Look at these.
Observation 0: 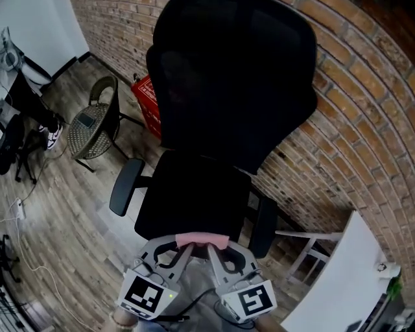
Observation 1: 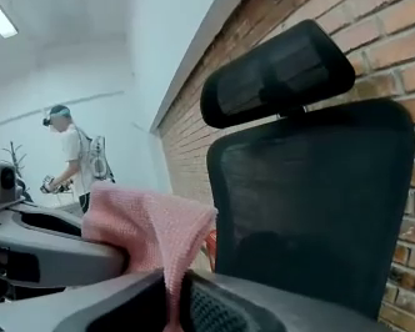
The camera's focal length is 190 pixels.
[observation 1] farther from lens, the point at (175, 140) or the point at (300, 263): The point at (175, 140).
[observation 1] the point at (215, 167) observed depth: 0.6 meters.
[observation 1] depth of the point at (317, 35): 0.3 meters.
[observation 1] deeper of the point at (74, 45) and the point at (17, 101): The point at (74, 45).
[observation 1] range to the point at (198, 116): 1.2 meters.
